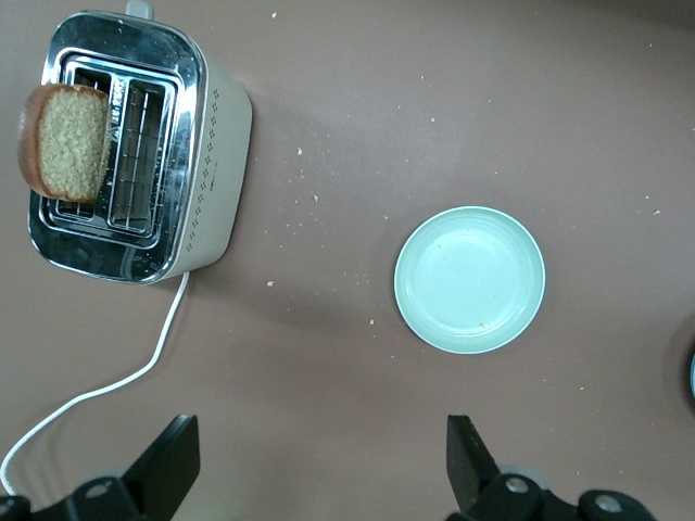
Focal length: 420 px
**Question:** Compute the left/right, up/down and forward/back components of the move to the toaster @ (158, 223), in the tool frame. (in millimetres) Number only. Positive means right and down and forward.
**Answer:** -175, -81, 244

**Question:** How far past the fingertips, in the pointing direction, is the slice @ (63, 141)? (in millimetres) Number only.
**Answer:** 219

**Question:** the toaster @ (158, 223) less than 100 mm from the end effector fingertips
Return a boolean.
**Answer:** false

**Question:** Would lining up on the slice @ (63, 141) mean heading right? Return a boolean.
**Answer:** false

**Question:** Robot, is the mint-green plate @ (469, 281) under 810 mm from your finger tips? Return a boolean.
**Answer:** true

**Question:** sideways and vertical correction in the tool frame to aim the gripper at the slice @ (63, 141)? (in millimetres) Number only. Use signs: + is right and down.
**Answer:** -245, -153

